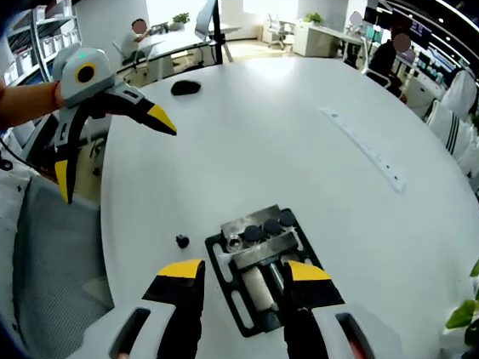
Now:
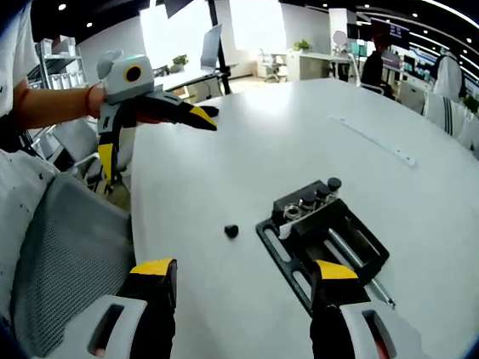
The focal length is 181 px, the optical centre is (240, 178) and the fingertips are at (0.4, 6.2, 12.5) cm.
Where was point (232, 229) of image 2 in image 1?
[183, 240]
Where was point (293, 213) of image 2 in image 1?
[236, 243]
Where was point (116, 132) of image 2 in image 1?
[73, 141]
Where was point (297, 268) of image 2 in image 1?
[236, 288]
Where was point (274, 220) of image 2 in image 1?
[221, 240]
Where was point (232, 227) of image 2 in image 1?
[183, 238]
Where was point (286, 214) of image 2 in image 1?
[227, 245]
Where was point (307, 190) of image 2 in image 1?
[256, 219]
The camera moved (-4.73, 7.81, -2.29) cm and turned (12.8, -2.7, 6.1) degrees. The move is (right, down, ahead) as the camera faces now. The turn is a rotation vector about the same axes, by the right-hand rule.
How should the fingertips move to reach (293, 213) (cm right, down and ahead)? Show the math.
Same point in image 1: (236, 243)
Lens distortion: small
Corrected for the turn = (236, 243) rotated by (-12.8, 2.7, -6.1) degrees = (255, 293)
Parallax in y = 293 - 213 = 80 px
Pixels from centre = 293 - 178 = 115 px
Depth = (focal length × move down - pixels from centre × move ahead) / parallax = (181 × 7.81 - 115 × (-2.29)) / 80 = (1413.61 - (-263.35)) / 80 = 1676.96 / 80 = 21.0 cm
Right of the camera ≈ 6.4 cm
Down from the camera ≈ 4.2 cm
From the fingertips = (right, down, depth) - fingertips = (6.4, 4.2, 21.0) - (0.4, 6.2, 12.5) = (6.0, -2.0, 8.5) cm
Between the fingers? no
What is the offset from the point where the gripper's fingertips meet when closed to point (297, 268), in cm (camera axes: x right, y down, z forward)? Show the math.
Same point in image 1: (236, 288)
Lens distortion: too large to triangulate
Depth ≈ 18.9 cm
Right of the camera ≈ 6.8 cm
Down from the camera ≈ 10.7 cm
From the fingertips = (right, down, depth) - fingertips = (6.8, 10.7, 18.9) - (0.4, 6.2, 12.5) = (6.4, 4.5, 6.4) cm
Between the fingers? no
